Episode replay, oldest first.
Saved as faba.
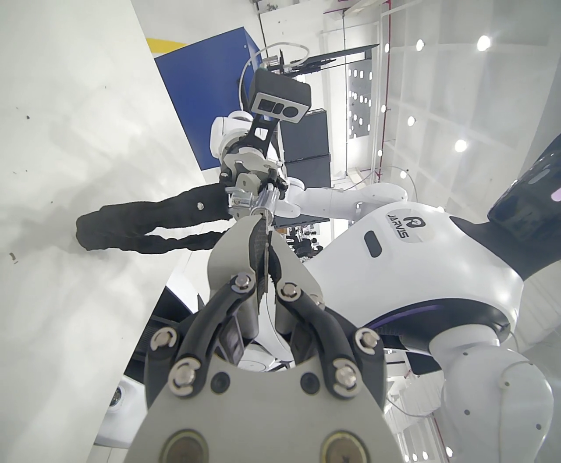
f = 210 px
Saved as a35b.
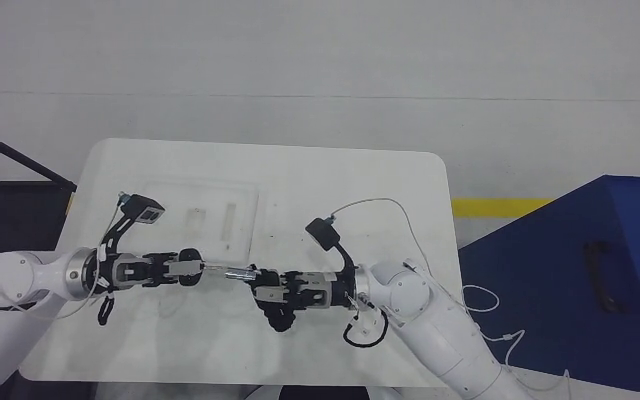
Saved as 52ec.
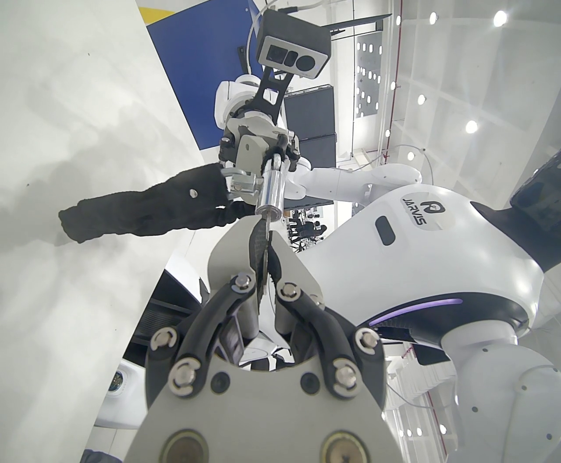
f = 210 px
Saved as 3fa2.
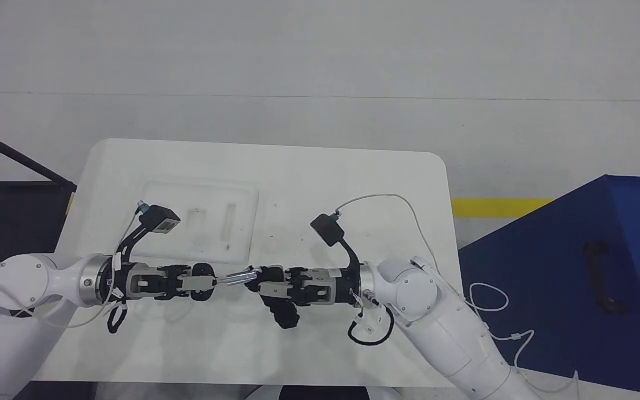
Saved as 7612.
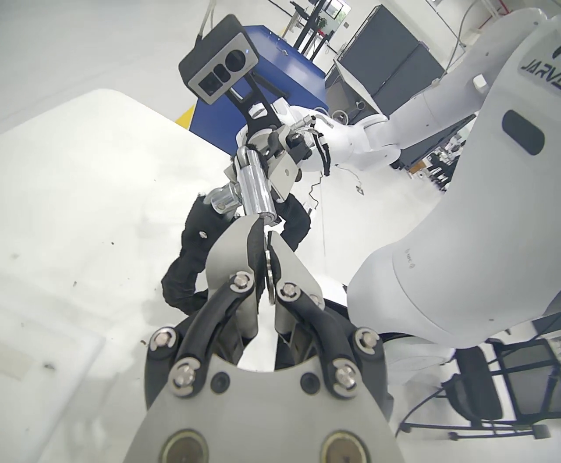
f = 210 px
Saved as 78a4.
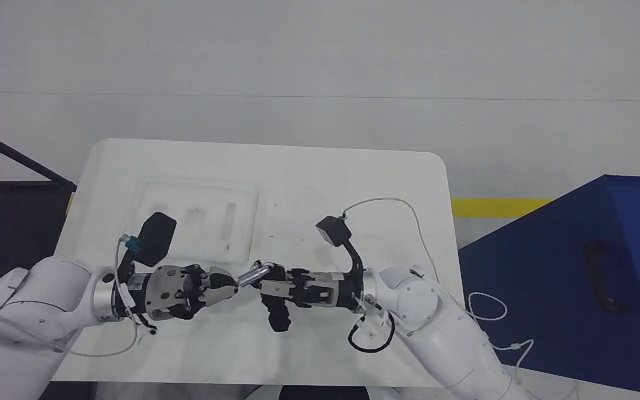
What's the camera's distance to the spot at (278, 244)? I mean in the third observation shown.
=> approximately 118 mm
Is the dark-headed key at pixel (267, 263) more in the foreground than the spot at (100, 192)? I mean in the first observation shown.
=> yes
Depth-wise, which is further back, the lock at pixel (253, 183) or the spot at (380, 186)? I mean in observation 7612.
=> the spot at (380, 186)
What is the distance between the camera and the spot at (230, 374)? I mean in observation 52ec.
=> approximately 61 mm
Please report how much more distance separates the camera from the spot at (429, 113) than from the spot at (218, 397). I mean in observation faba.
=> approximately 4466 mm
